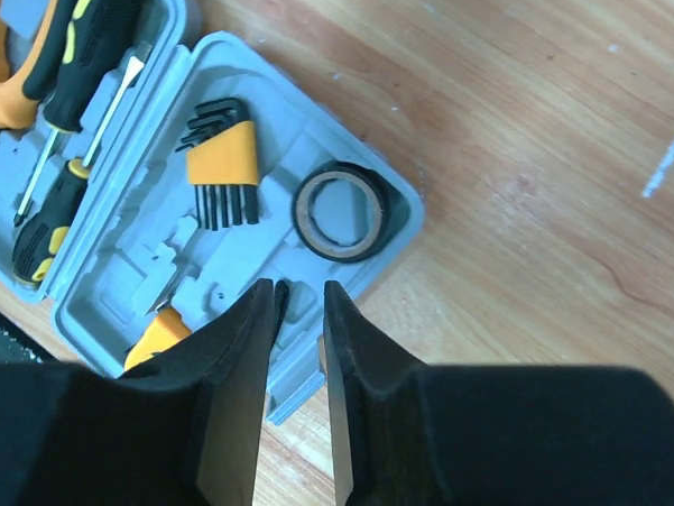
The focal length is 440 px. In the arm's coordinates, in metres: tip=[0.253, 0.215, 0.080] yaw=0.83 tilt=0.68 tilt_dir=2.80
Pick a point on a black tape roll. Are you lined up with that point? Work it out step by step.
Black tape roll: pixel (342, 209)
Where the gripper would land if it went straight down: (335, 252)
Error right in the image ≈ 0.003 m
Error up in the image ≈ 0.019 m
Image right, in the arm's axes = (cos(yaw), sin(yaw)) = (cos(0.83), sin(0.83)) = (0.675, 0.738)
Image up, in the arm's axes = (-sin(yaw), cos(yaw)) = (-0.738, 0.675)
Move = error right × image right + error up × image up = 0.003 × (0.675, 0.738) + 0.019 × (-0.738, 0.675) = (-0.012, 0.015) m
Target = tip + move = (0.253, 0.215) + (-0.012, 0.015) = (0.241, 0.230) m
Distance to move = √((-0.012)² + 0.015²) = 0.019 m
Lined up (within 0.02 m)? 0.019 < 0.02, so yes
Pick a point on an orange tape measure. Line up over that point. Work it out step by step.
Orange tape measure: pixel (160, 336)
Where the gripper would land if it went straight down: (335, 252)
Error right in the image ≈ -0.092 m
Error up in the image ≈ -0.053 m
Image right, in the arm's axes = (cos(yaw), sin(yaw)) = (cos(0.83), sin(0.83)) = (0.675, 0.738)
Image up, in the arm's axes = (-sin(yaw), cos(yaw)) = (-0.738, 0.675)
Move = error right × image right + error up × image up = -0.092 × (0.675, 0.738) + (-0.053) × (-0.738, 0.675) = (-0.023, -0.104) m
Target = tip + move = (0.253, 0.215) + (-0.023, -0.104) = (0.230, 0.111) m
Distance to move = √((-0.023)² + (-0.104)²) = 0.107 m
Lined up to begin with (within 0.02 m)? 0.107 ≥ 0.02, so no
